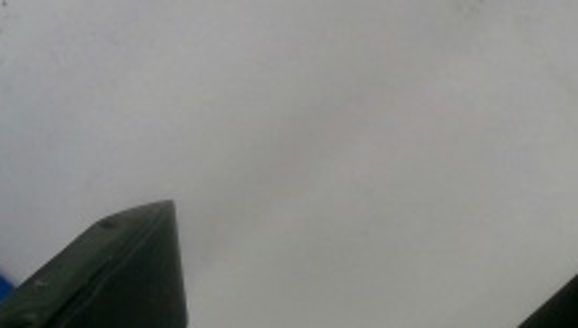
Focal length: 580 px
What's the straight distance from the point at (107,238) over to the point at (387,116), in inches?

6.3 inches.

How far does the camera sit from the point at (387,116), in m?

0.228 meters.

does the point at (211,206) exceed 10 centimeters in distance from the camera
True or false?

True.

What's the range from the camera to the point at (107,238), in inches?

3.4 inches.

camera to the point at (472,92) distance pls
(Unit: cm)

22.6 centimeters.

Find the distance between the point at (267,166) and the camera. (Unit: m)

0.233 meters.

